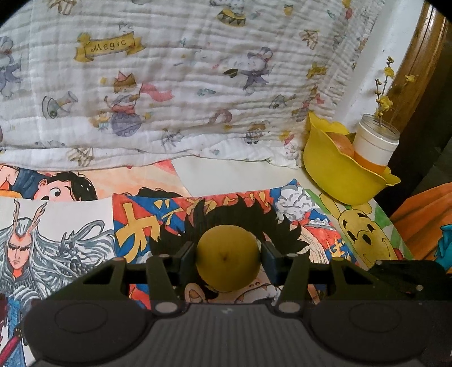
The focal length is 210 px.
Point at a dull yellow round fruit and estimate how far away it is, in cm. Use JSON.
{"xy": [228, 258], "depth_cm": 13.4}
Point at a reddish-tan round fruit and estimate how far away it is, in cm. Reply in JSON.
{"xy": [340, 142], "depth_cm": 30.3}
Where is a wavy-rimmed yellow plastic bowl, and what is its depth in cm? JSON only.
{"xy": [336, 172], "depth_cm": 31.2}
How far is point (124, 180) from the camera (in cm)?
22.9
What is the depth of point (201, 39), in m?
0.183
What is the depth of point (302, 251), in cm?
24.4
